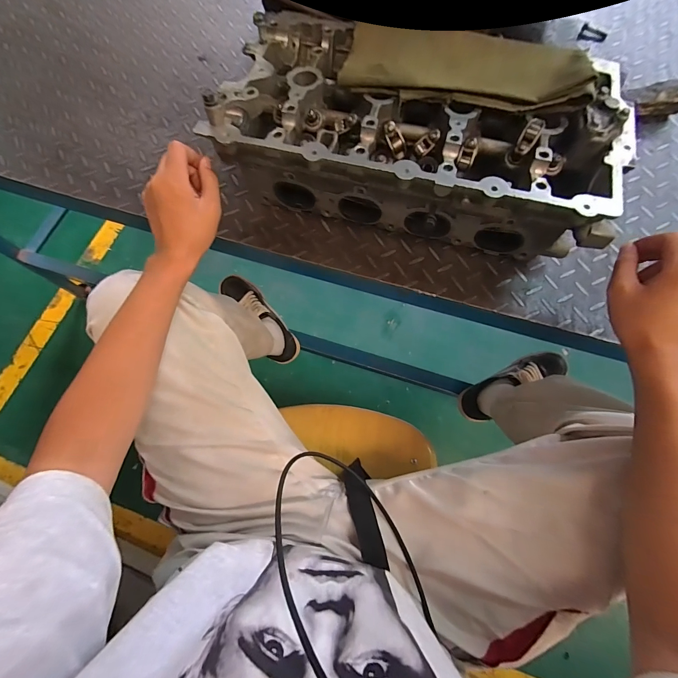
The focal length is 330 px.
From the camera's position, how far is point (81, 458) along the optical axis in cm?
30.0

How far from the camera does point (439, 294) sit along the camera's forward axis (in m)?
0.44

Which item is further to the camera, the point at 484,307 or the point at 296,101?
the point at 484,307

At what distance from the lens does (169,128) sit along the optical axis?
1.812 ft

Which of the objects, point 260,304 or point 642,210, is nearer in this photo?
point 642,210

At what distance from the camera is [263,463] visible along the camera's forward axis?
0.44 metres

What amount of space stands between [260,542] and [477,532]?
0.25m

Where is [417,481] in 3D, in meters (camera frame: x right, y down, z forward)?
(0.105, 0.190, 0.442)

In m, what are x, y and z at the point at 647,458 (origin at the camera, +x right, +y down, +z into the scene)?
(0.286, 0.110, 0.307)

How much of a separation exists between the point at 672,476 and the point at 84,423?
52.9 centimetres

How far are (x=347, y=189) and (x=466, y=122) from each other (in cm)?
15.0

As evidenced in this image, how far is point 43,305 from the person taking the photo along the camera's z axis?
1.19m

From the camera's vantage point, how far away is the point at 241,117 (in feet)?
1.28

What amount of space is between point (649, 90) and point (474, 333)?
684 millimetres

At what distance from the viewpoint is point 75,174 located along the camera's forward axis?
50.8 cm

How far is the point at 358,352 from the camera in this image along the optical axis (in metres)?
0.88

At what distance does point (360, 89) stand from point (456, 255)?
0.23 meters

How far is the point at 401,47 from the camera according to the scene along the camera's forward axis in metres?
0.41

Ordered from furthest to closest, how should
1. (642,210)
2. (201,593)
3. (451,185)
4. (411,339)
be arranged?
(411,339), (642,210), (451,185), (201,593)

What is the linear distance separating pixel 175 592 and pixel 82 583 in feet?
0.25

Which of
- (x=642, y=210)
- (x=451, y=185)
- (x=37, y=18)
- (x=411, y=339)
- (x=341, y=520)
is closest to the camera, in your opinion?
(x=451, y=185)

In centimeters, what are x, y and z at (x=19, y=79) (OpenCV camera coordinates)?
(-55.6, -45.2, 57.8)

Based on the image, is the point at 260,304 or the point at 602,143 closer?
the point at 602,143
